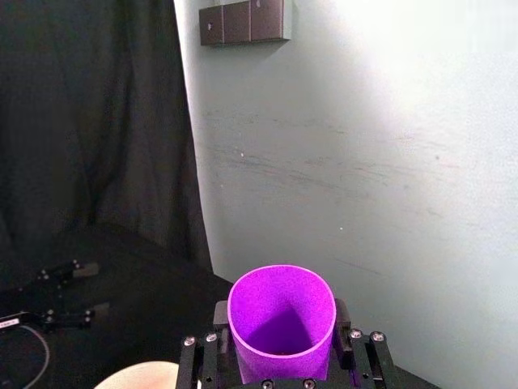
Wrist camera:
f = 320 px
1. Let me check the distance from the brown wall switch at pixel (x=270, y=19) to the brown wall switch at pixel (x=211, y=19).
Around 18.8 centimetres.
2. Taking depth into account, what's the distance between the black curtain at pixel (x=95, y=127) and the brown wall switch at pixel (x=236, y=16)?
Around 45.9 centimetres.
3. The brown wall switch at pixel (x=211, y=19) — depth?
Around 81.4 centimetres.
